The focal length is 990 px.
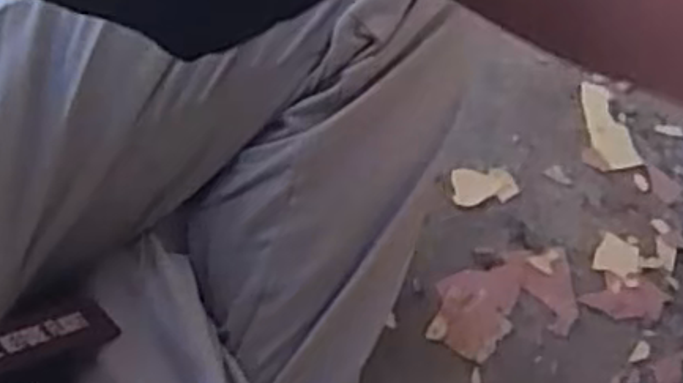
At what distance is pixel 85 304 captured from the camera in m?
0.583

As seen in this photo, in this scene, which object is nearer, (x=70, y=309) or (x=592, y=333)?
(x=70, y=309)

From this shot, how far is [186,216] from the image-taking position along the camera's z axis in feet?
2.016

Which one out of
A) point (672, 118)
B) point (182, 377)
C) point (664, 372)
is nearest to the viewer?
point (182, 377)

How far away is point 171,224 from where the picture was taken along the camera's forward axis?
0.617 meters

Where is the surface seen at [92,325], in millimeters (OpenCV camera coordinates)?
(-147, 79, 574)

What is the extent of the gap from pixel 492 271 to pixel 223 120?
0.893 feet

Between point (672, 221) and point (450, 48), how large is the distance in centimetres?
28.0

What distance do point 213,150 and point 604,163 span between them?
1.190ft

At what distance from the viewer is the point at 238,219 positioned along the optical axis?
0.598 metres

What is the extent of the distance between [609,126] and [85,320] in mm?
472

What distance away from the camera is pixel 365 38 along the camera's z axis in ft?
1.924

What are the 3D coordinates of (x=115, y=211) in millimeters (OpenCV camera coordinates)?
(-141, 13, 611)

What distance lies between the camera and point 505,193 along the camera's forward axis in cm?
79.7

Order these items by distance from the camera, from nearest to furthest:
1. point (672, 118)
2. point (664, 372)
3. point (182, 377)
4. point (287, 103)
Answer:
point (182, 377) < point (287, 103) < point (664, 372) < point (672, 118)

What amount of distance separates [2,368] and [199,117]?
0.186 metres

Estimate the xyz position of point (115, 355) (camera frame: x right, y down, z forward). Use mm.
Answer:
(-131, 95, 565)

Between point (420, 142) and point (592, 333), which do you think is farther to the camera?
point (592, 333)

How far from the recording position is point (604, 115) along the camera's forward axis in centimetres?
83.7

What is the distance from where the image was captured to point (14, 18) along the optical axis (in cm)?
58.9

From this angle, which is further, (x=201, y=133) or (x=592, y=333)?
(x=592, y=333)

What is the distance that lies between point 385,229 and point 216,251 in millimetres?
105

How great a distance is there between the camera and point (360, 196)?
0.596 metres
